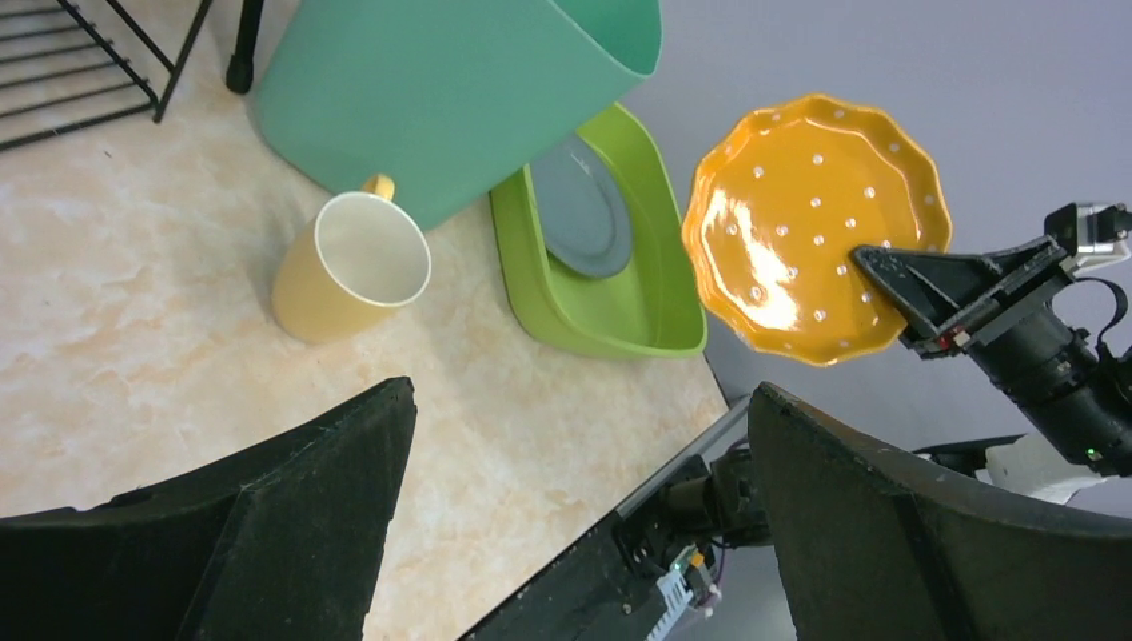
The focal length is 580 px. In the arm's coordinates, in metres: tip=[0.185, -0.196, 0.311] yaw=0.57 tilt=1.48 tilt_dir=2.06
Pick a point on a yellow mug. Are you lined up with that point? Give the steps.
Yellow mug: at (355, 270)
Spot straight below the gripper: (214, 559)
Gap right in the picture ≈ 0.022 m
Gap up in the picture ≈ 0.200 m
Picture right, in the arm's axes = (cos(yaw), sin(yaw)) = (cos(0.57), sin(0.57)) = (0.842, 0.540)
Picture up, in the arm's axes = (-sin(yaw), cos(yaw)) = (-0.540, 0.842)
Move = gap right × picture right + gap up × picture up = 0.022 × (0.842, 0.540) + 0.200 × (-0.540, 0.842) = (-0.089, 0.180) m
Goal = tip + move = (0.185, -0.196) + (-0.089, 0.180) = (0.096, -0.016) m
Distance to move = √((-0.089)² + 0.180²) = 0.201 m
Lined up (within 0.02 m)? 0.201 ≥ 0.02, so no
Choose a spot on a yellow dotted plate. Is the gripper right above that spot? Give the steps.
Yellow dotted plate: at (814, 179)
Spot straight below the gripper: (214, 559)
Gap right in the picture ≈ 0.242 m
Gap up in the picture ≈ 0.257 m
Picture right, in the arm's axes = (cos(yaw), sin(yaw)) = (cos(0.57), sin(0.57)) = (0.842, 0.540)
Picture up, in the arm's axes = (-sin(yaw), cos(yaw)) = (-0.540, 0.842)
Move = gap right × picture right + gap up × picture up = 0.242 × (0.842, 0.540) + 0.257 × (-0.540, 0.842) = (0.065, 0.347) m
Goal = tip + move = (0.185, -0.196) + (0.065, 0.347) = (0.250, 0.151) m
Distance to move = √(0.065² + 0.347²) = 0.353 m
Lined up (within 0.02 m)? 0.353 ≥ 0.02, so no
